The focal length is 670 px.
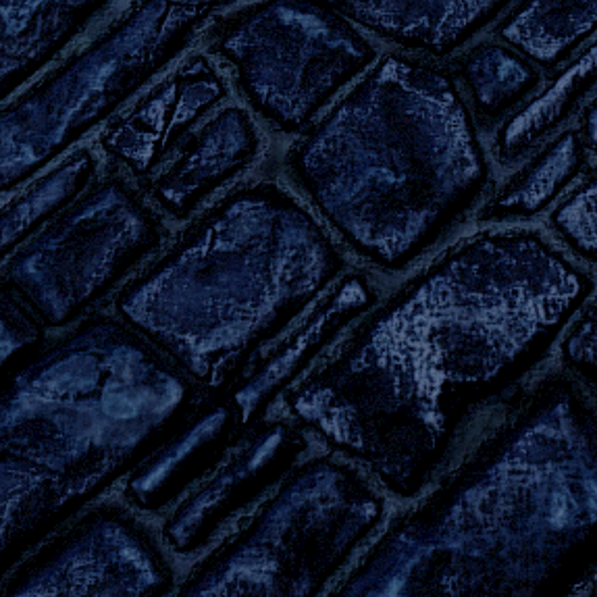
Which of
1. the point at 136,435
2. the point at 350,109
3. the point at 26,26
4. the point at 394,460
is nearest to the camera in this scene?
the point at 394,460

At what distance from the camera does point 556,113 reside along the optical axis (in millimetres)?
1992

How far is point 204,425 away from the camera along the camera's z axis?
1.89 meters

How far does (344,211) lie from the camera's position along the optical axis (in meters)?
2.00

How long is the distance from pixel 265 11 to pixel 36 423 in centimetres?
146

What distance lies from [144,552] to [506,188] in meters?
1.42

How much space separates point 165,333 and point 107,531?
0.53 meters

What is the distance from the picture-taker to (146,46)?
226cm

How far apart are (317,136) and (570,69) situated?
0.86 metres

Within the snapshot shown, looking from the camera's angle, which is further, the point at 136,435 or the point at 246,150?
the point at 246,150

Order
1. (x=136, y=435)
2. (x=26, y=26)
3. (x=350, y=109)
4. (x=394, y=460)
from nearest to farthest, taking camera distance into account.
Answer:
(x=394, y=460)
(x=136, y=435)
(x=350, y=109)
(x=26, y=26)

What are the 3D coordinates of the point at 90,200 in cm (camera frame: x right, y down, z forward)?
(-61, -30, 213)

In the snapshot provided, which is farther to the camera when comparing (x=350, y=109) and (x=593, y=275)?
(x=350, y=109)

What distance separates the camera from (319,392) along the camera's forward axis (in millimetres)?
1867

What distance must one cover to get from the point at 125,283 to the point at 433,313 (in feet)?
2.94

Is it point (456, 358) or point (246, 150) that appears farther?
point (246, 150)

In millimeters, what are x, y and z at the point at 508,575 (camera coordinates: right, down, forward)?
(543, 703, 1669)

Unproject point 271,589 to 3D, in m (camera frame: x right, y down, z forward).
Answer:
(-0.05, 0.73, 1.75)

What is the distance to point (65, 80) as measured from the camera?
226cm

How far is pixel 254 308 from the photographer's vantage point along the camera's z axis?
1960mm

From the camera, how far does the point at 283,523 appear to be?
1789mm

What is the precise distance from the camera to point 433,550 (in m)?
1.71

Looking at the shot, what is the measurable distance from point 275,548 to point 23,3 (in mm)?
1942
